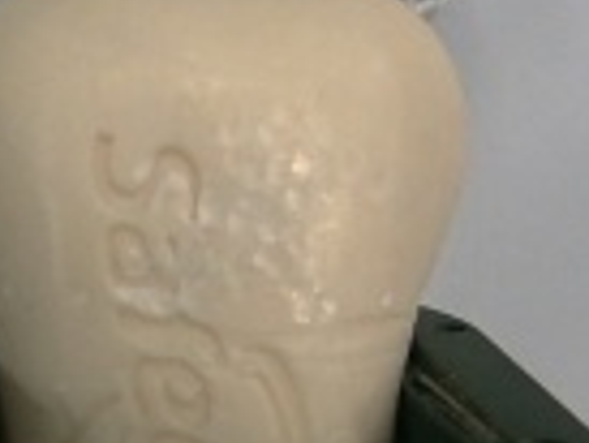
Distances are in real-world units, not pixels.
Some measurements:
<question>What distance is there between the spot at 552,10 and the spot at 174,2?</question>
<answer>around 16.7 cm</answer>
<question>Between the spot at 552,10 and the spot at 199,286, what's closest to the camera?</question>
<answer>the spot at 199,286</answer>
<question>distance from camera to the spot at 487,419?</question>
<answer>around 8.0 cm</answer>
